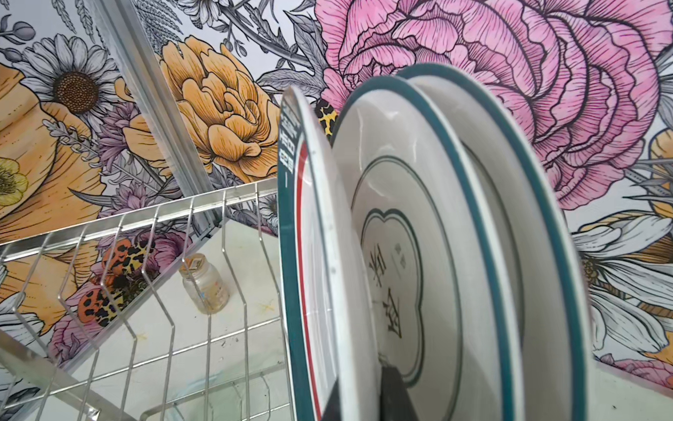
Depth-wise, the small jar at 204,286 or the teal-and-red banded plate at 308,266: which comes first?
The teal-and-red banded plate sits closer.
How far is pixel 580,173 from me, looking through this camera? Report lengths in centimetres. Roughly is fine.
Its depth is about 31 centimetres.
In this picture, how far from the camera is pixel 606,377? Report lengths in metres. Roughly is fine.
About 0.44 metres from the camera.
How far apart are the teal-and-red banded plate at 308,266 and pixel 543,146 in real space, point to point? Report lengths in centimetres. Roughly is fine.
My estimate is 27 centimetres.
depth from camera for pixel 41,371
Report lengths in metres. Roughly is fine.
The depth is 0.29 metres.
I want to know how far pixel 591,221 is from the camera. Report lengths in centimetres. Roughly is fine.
That's 33 centimetres.
